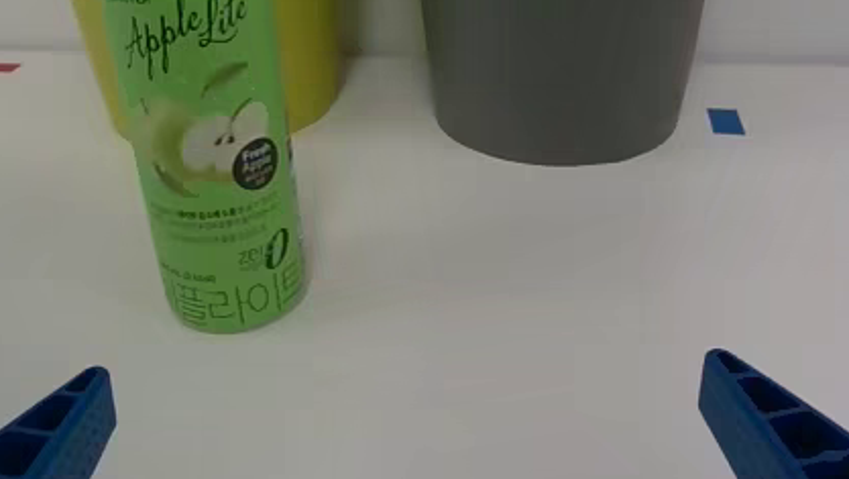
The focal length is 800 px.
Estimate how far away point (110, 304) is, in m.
0.37
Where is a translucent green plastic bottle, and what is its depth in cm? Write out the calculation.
Pixel: (188, 15)
Edge pixels: (120, 79), (277, 60)
Span in pixels = √((277 − 120)² + (79 − 60)²) = 158 px
Physical span ≈ 5.8 cm
Depth = focal length × physical span / span in pixels = 800 × 5.8 / 158 = 29.4 cm
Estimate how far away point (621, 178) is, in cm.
45.5
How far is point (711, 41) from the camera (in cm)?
60.1
